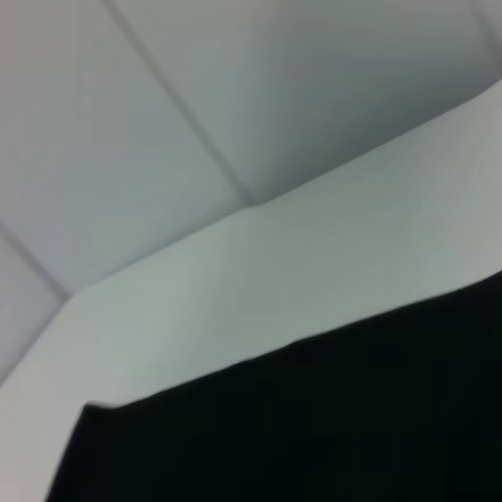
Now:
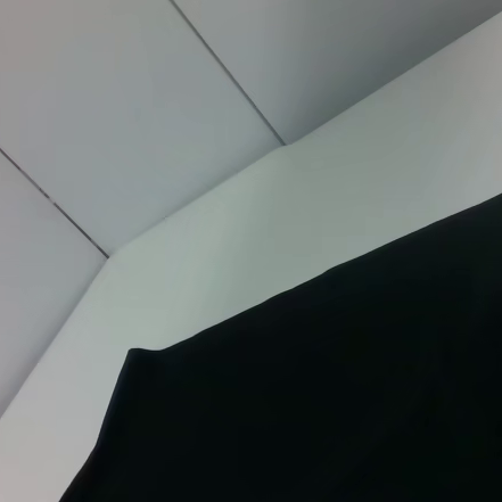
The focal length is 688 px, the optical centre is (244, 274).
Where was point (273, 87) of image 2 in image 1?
[248, 147]
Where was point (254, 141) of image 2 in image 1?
[223, 199]
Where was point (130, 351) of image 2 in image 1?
[85, 407]
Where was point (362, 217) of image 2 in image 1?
[329, 292]
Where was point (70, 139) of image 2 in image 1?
[39, 179]
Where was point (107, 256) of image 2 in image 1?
[66, 298]
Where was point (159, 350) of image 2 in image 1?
[115, 407]
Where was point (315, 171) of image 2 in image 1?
[284, 236]
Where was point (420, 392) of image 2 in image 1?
[379, 488]
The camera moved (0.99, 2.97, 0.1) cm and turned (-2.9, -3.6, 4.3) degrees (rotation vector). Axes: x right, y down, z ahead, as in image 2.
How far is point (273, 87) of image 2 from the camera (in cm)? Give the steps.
In image 1: (248, 147)
Lens distortion: small
With the camera's turn undone = (248, 147) rotated by (2.9, 3.6, -4.3) degrees = (281, 109)
Parallax in y = 109 − 87 = 22 px
Pixels from centre = 109 − 274 = -165 px
Depth = (focal length × move down − pixels from centre × move ahead) / parallax = (688 × 2.97 − (-165) × 0.1) / 22 = (2043.36 − (-16.5)) / 22 = 2059.86 / 22 = 93.6 cm
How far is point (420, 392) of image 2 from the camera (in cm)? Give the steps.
In image 1: (379, 488)
Lens distortion: small
With the camera's turn undone = (379, 488) rotated by (2.9, 3.6, -4.3) degrees = (437, 441)
Parallax in y = 441 − 392 = 49 px
Pixels from centre = 441 − 274 = 167 px
Depth = (focal length × move down − pixels from centre × move ahead) / parallax = (688 × 2.97 − 167 × 0.1) / 49 = (2043.36 − 16.7) / 49 = 2026.66 / 49 = 41.4 cm
